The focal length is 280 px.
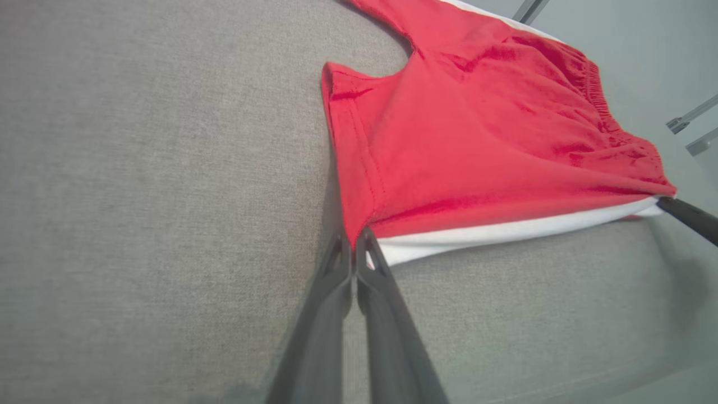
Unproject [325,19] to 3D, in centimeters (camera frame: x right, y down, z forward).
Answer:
(-2.9, -16.5, 22.9)

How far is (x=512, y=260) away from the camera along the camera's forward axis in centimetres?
18.9

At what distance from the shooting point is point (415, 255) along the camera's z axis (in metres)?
0.154

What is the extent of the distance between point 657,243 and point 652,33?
0.933m

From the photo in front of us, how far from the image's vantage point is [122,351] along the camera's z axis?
0.106 meters

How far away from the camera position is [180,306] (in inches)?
4.60

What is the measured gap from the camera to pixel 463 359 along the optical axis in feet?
0.506

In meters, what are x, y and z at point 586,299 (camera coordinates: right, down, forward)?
(0.172, 0.064, 0.202)

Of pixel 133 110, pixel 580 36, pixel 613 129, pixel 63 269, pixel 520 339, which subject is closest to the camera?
pixel 63 269

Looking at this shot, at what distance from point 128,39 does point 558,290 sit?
32.6 centimetres

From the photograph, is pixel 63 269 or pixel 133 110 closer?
pixel 63 269

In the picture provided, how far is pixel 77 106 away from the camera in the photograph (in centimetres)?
12.9

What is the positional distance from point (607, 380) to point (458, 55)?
279 mm

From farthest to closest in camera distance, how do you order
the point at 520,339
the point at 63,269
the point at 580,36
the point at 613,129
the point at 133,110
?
the point at 580,36
the point at 613,129
the point at 520,339
the point at 133,110
the point at 63,269

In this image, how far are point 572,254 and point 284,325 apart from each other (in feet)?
0.725

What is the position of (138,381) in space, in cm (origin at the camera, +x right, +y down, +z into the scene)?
(-8.8, 6.7, 10.5)

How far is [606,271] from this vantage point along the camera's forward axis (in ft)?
0.726

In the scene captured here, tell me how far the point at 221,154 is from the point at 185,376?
0.105m

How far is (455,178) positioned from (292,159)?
0.320 feet

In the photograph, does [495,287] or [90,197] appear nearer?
[90,197]

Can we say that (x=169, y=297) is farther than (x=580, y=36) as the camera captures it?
No

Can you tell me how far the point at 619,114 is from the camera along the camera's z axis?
0.390m

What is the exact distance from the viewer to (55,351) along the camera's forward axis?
0.099 m
